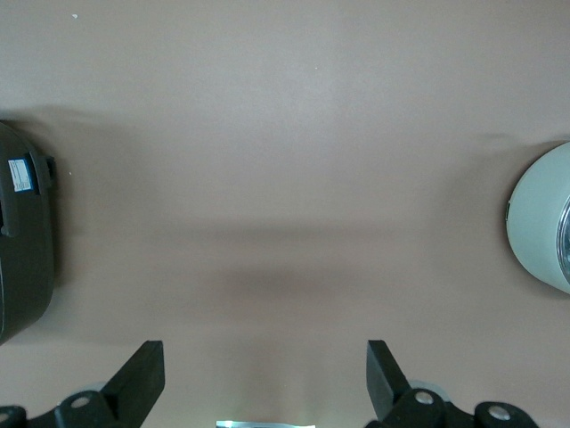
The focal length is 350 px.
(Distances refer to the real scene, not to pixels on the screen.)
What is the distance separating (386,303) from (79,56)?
25.67 inches

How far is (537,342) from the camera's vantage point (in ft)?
2.050

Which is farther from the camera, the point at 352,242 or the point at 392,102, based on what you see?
the point at 352,242

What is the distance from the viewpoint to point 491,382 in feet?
2.108

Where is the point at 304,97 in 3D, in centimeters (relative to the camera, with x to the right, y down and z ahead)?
(2.6, -19.0, 54.5)

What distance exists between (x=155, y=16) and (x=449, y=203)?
21.86 inches

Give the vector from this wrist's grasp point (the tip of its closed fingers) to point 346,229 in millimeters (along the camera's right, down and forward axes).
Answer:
(109, -42, 424)

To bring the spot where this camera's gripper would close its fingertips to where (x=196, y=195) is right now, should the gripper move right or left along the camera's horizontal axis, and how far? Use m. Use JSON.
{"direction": "left", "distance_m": 0.143}

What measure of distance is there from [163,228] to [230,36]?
1.083ft

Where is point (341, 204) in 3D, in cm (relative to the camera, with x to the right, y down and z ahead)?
(9.0, -2.2, 57.9)

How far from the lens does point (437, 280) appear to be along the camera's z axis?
1.981 ft

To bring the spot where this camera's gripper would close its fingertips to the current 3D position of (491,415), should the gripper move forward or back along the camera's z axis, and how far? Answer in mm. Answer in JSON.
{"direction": "back", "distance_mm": 69}

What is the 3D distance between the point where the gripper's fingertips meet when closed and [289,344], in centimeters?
49.9

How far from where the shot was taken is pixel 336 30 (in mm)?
524

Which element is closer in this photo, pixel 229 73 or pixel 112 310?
pixel 229 73

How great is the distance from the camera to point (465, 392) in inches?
25.49

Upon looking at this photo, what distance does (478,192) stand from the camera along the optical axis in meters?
0.572

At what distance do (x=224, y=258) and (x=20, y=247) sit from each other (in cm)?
29.4

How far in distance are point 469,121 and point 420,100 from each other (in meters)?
0.087

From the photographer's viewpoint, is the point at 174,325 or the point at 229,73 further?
the point at 174,325

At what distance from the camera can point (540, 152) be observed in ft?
1.826

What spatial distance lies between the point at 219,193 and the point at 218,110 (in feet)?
0.443

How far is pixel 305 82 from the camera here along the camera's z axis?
1.773ft

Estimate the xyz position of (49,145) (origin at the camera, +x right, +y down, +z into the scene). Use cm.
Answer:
(-39.6, -11.9, 56.8)

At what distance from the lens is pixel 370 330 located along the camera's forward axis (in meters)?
0.625
